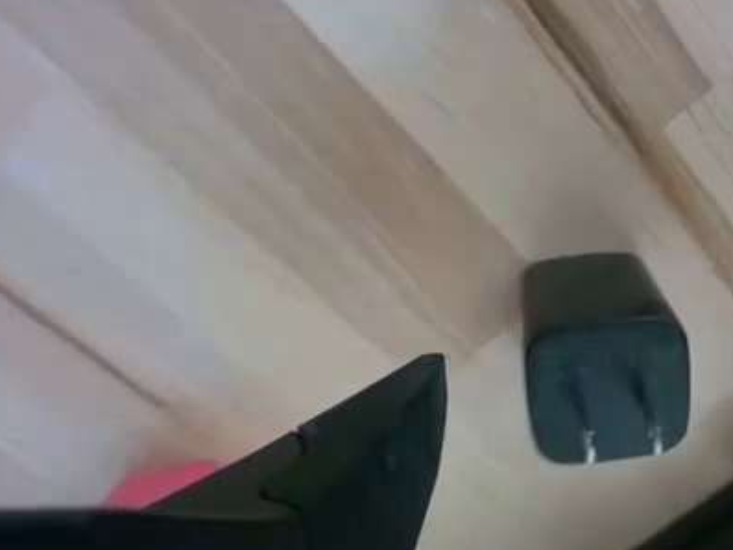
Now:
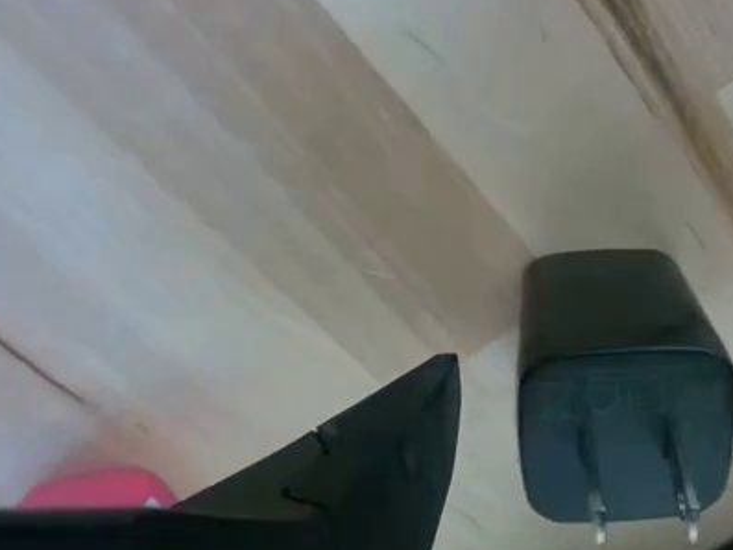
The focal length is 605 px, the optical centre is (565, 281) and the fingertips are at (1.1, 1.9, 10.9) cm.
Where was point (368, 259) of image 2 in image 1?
[395, 271]
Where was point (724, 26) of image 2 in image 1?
[665, 77]
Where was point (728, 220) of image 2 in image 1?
[680, 224]
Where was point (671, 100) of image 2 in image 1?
[627, 134]
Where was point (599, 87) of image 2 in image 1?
[569, 128]
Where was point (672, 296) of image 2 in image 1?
[639, 286]
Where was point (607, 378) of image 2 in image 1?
[589, 345]
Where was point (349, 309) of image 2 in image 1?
[379, 312]
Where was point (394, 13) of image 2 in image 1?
[413, 82]
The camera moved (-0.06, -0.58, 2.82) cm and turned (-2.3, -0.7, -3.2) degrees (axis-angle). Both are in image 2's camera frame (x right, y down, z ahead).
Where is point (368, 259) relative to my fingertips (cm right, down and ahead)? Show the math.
Same point in image 1: (395, 271)
Lens distortion: small
With the camera's turn undone = (395, 271) rotated by (2.3, 0.7, 3.2) degrees = (404, 238)
Disparity in x = 404 - 368 = 36 px
Pixels from centre = 404 - 565 = -161 px
Depth = (focal length * move right - pixels from centre * move ahead) / disparity = (605 * (-0.06) - (-161) * 2.82) / 36 = (-36.3 - (-454.02)) / 36 = 417.72 / 36 = 11.6 cm
Right of the camera = (x - centre x) * depth / focal length = (368 - 565) * 11.6 / 605 = -3.8 cm
Down from the camera = (y - centre y) * depth / focal length = (259 - 281) * 11.6 / 605 = -0.4 cm
Offset = (right, down, depth) - fingertips = (-3.8, -0.4, 11.6) - (1.1, 1.9, 10.9) = (-4.9, -2.3, 0.7) cm
Between the fingers? no
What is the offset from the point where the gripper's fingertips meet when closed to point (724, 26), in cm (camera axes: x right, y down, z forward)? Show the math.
Same point in image 1: (665, 77)
Lens distortion: small
With the camera's turn undone = (665, 77) rotated by (2.3, 0.7, 3.2) degrees = (686, 55)
Disparity in x = 686 - 724 = -38 px
Pixels from centre = 686 - 565 = 121 px
Depth = (focal length * move right - pixels from centre * move ahead) / disparity = (605 * (-0.06) - 121 * 2.82) / (-38) = (-36.3 - 341.22) / (-38) = -377.52 / (-38) = 9.9 cm
Right of the camera = (x - centre x) * depth / focal length = (724 - 565) * 9.9 / 605 = 2.6 cm
Down from the camera = (y - centre y) * depth / focal length = (26 - 281) * 9.9 / 605 = -4.2 cm
Offset = (right, down, depth) - fingertips = (2.6, -4.2, 9.9) - (1.1, 1.9, 10.9) = (1.5, -6.1, -1.0) cm
Between the fingers? no
